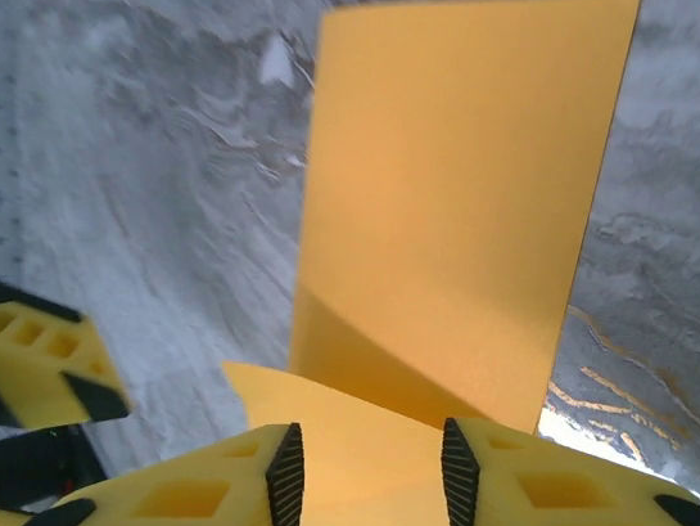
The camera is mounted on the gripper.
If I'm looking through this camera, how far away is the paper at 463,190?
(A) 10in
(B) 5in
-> B
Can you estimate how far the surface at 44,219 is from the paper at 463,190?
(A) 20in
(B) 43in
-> A
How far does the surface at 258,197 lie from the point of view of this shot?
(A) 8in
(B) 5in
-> A
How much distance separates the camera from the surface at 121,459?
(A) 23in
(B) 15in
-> B
